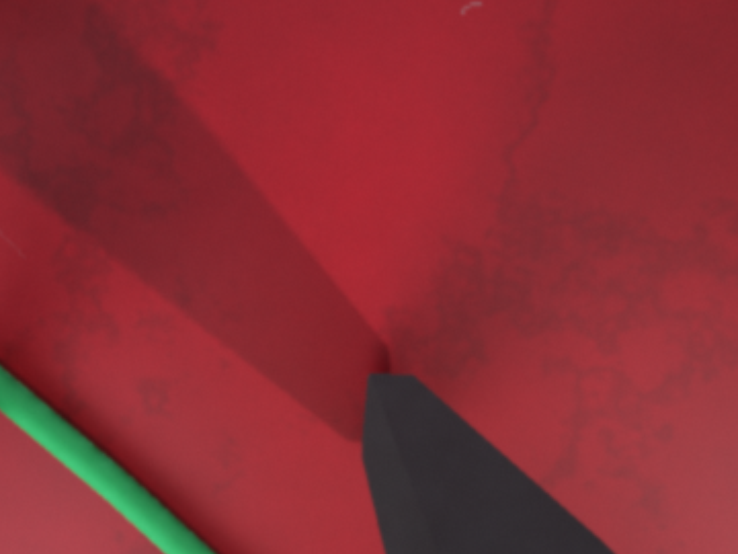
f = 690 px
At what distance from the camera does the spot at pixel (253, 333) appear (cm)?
13.2 cm
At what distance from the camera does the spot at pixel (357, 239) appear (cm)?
12.9 cm
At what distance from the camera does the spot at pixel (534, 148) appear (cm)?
12.7 cm
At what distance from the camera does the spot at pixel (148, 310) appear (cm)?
12.9 cm
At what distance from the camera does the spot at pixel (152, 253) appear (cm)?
12.6 cm
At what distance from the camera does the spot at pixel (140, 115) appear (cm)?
11.8 cm
